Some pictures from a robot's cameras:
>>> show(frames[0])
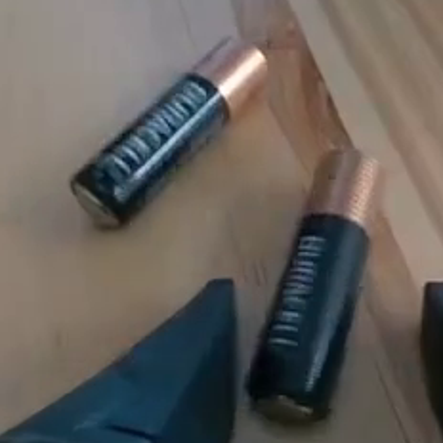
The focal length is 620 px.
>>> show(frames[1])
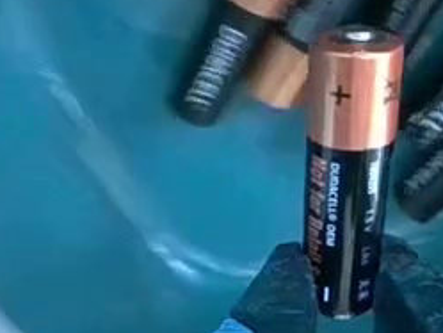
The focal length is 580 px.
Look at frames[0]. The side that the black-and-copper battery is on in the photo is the left.
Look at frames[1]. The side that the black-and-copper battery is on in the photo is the right.
